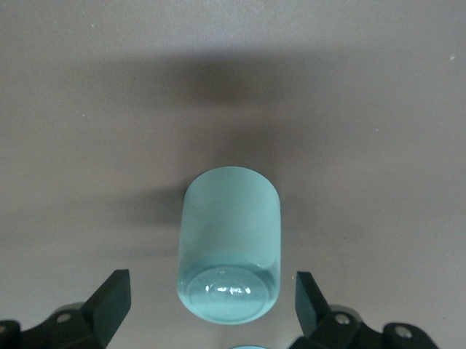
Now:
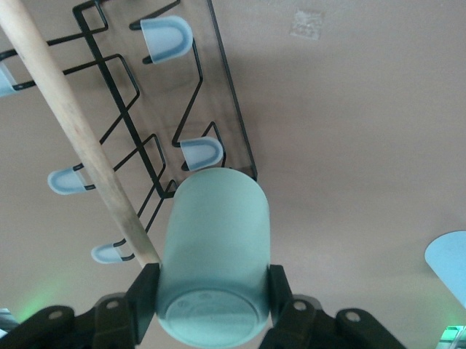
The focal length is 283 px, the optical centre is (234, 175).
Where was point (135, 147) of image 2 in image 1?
out of view
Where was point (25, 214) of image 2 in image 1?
out of view
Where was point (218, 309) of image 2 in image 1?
moved
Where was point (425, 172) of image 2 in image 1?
[168, 295]
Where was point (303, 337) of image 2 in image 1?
on the gripper
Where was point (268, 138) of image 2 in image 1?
out of view
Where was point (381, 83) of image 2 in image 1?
[60, 205]
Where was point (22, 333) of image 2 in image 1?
on the gripper
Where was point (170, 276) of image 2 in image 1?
moved
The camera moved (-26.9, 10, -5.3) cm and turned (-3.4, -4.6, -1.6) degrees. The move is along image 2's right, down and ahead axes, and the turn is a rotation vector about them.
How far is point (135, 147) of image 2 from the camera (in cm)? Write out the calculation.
Same point in image 1: out of view, so can't triangulate
Depth ≈ 34.7 cm
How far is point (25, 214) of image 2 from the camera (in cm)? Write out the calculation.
Same point in image 1: out of view, so can't triangulate
Depth ≈ 42.1 cm
